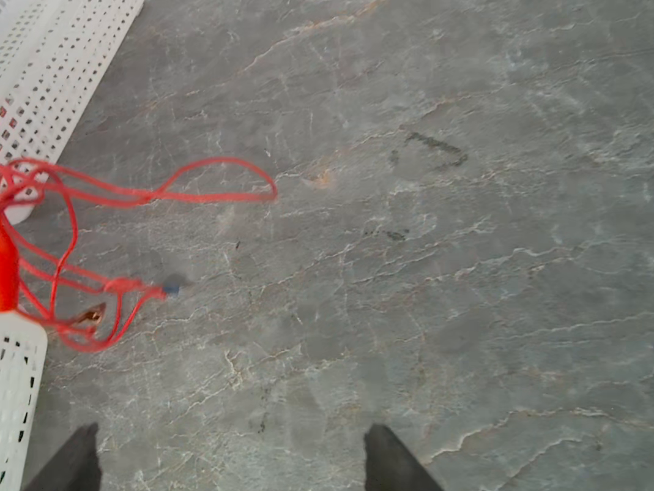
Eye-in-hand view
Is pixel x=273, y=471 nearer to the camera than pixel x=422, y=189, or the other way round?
pixel x=273, y=471
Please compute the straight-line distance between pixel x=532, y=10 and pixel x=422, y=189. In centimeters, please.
16.6
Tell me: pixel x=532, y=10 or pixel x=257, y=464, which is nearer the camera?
pixel x=257, y=464
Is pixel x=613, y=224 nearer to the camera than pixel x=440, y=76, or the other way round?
pixel x=613, y=224
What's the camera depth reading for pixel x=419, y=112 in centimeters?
32.4
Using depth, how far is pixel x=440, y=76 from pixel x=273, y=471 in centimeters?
28.2
